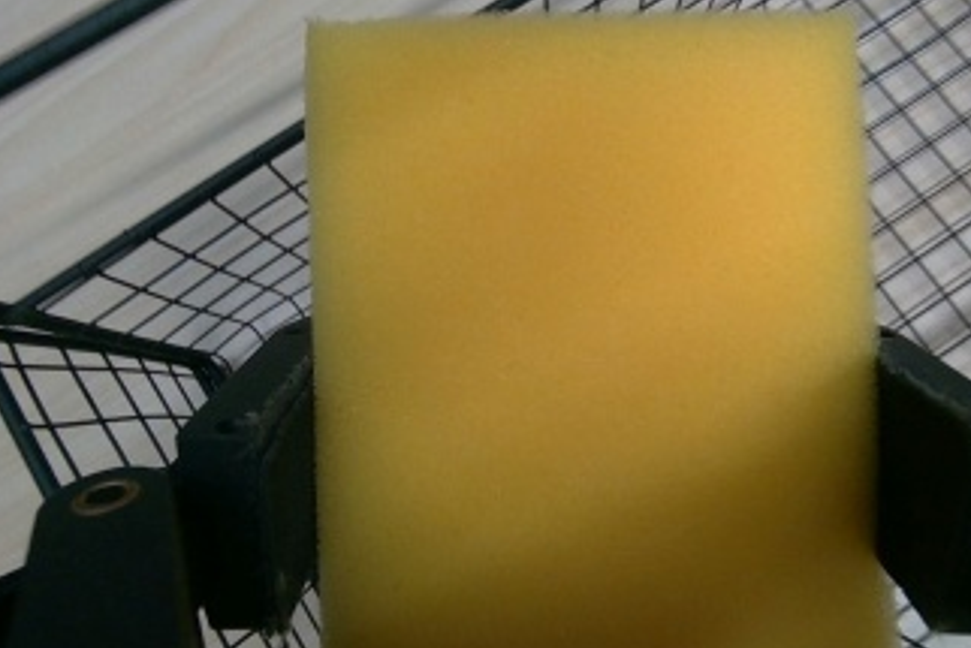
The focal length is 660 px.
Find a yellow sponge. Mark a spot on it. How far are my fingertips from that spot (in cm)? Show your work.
Where the fingertips would meet: pixel (577, 351), depth ≈ 11.4 cm
Yellow sponge: pixel (583, 342), depth ≈ 7.6 cm
Ahead = object depth - fingertip depth = 7.6 - 11.4 = -3.8 cm
Right of the fingertips ≈ -0.2 cm
Down from the fingertips ≈ -0.3 cm
Straight-line distance = sqrt(ahead^2 + right^2 + down^2) = sqrt((-3.8)^2 + (-0.2)^2 + (-0.3)^2) = 3.8 cm
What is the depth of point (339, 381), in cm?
7.6
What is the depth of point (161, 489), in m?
0.064
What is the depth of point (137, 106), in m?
0.211
